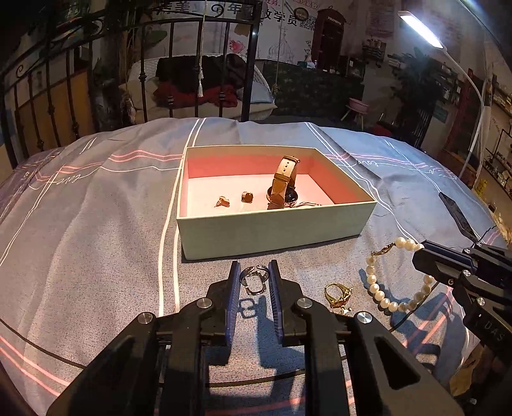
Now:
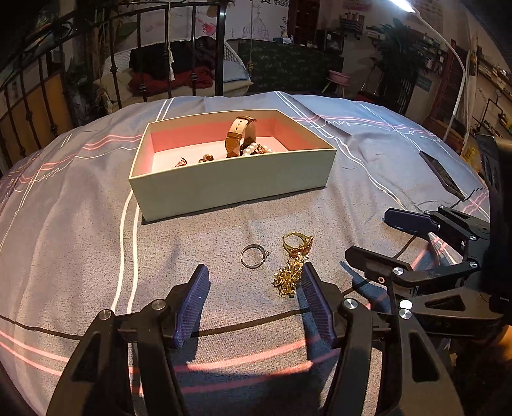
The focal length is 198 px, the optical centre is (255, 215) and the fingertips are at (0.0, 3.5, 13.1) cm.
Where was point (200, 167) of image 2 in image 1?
[252, 215]
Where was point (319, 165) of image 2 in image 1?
[359, 217]
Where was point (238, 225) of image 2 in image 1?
[284, 274]
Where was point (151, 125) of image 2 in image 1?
[188, 150]
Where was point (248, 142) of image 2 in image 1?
[291, 183]
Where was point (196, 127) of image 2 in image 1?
[234, 158]
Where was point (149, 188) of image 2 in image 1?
[196, 230]
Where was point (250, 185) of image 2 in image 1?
[296, 234]
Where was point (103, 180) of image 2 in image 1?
[133, 201]
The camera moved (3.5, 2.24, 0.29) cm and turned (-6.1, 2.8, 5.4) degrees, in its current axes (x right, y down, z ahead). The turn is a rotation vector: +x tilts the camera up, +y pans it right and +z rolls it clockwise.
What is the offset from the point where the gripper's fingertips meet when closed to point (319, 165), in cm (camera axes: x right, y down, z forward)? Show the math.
In image 1: (359, 217)
Lens distortion: too large to triangulate
Estimated depth ≈ 19.1 cm
Right of the camera ≈ 6.5 cm
Down from the camera ≈ -5.2 cm
Offset = (right, down, depth) − fingertips = (6.5, -5.2, 19.1) − (0.0, 3.5, 13.1) = (6.5, -8.7, 6.0) cm
If I closed now, would that point be between the fingertips? no
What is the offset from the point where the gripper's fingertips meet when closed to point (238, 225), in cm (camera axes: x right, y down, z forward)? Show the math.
In image 1: (284, 274)
Lens distortion: small
Without the rotation = (284, 274) rotated by (6.1, -2.8, -5.4) degrees = (278, 249)
Parallax in x = 278 − 238 = 40 px
Pixels from centre = 278 − 255 = 23 px
Depth = (focal length × move right − pixels from centre × move ahead) ÷ parallax = (198 × 3.5 − 23 × 0.29) ÷ 40 = (693 − 6.67) ÷ 40 = 686.33 ÷ 40 = 17.2 cm
Right of the camera = (x − centre x) × depth ÷ focal length = (238 − 255) × 17.2 ÷ 198 = -1.5 cm
Down from the camera = (y − centre y) × depth ÷ focal length = (225 − 215) × 17.2 ÷ 198 = 0.9 cm
Offset = (right, down, depth) − fingertips = (-1.5, 0.9, 17.2) − (0.0, 3.5, 13.1) = (-1.5, -2.6, 4.1) cm
If I closed now, would that point be between the fingertips? no
